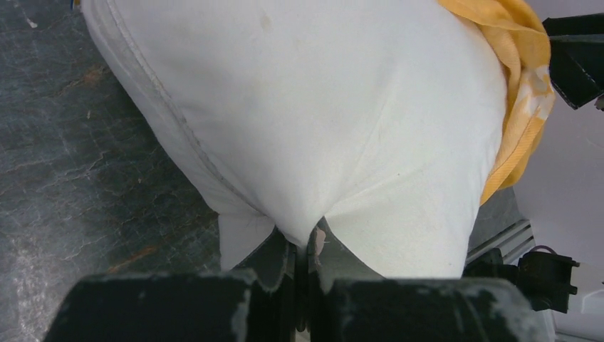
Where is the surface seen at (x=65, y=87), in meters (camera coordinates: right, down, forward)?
(-0.212, -0.074, 0.267)

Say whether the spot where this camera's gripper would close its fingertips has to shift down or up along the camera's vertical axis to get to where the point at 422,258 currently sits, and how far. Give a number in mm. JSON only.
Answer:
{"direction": "down", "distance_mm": 27}

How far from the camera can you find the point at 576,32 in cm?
30.0

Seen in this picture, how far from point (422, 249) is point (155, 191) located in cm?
24.7

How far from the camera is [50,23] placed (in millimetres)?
269

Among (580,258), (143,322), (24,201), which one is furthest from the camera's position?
(580,258)

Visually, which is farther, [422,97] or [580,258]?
[580,258]

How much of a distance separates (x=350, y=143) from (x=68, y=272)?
0.257 meters

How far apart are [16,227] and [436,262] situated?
302mm

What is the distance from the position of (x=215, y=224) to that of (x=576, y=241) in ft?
2.752

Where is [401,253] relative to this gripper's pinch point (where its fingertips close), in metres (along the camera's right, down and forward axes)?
(0.050, 0.022, 0.006)

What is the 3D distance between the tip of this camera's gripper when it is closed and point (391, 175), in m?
0.052

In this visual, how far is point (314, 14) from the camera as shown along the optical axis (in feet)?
0.509

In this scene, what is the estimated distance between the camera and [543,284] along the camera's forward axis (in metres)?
0.476

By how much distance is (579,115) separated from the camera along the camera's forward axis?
0.677 m

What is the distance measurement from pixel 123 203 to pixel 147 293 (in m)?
0.289

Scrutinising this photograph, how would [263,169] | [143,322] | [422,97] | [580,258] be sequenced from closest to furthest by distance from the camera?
[143,322] < [263,169] < [422,97] < [580,258]

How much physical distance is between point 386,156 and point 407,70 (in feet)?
0.204

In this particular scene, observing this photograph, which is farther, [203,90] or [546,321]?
[546,321]

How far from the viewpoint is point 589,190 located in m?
0.685

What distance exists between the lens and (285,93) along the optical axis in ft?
0.427

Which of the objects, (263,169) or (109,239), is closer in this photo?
(263,169)

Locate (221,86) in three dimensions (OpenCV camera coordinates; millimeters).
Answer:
(-34, -35, 124)

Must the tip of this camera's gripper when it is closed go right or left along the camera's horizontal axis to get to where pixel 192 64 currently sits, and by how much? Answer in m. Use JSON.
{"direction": "left", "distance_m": 0.045}

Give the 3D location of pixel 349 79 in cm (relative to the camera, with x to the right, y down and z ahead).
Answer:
(2.2, -4.7, 15.6)

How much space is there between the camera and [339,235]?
14.2 centimetres

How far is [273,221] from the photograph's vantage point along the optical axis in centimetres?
13.1
